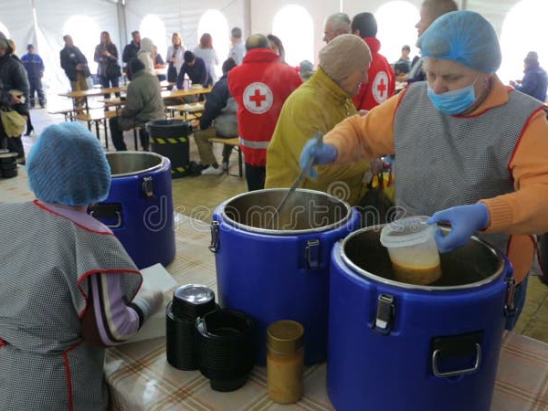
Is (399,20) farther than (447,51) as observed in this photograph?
Yes

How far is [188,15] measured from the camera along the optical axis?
13.6 meters

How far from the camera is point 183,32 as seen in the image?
13.9 metres

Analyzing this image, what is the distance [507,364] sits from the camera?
1179 millimetres

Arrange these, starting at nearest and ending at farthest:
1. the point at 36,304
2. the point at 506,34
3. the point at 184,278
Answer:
the point at 36,304
the point at 184,278
the point at 506,34

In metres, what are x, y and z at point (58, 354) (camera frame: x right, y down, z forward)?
(-0.49, 0.34, 1.10)

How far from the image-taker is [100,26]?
14755mm

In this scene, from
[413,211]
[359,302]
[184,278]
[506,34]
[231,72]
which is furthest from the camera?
[506,34]

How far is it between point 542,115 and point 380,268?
0.52m

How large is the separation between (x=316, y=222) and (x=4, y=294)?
821mm

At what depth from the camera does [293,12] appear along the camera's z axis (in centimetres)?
1156

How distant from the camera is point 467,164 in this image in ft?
3.84

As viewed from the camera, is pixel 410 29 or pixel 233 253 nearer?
pixel 233 253

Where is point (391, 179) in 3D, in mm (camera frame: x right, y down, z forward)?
(537, -119, 2181)

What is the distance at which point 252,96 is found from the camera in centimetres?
339

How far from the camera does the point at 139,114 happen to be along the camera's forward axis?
232 inches

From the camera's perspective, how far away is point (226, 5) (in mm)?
12458

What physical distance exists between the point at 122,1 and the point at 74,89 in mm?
5732

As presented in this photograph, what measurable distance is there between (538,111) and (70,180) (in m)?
1.08

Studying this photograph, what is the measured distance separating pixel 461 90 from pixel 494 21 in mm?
8528

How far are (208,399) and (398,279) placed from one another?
52cm

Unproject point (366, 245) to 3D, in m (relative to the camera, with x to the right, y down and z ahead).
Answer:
(0.22, 0.09, 1.13)

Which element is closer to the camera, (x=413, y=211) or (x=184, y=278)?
(x=413, y=211)
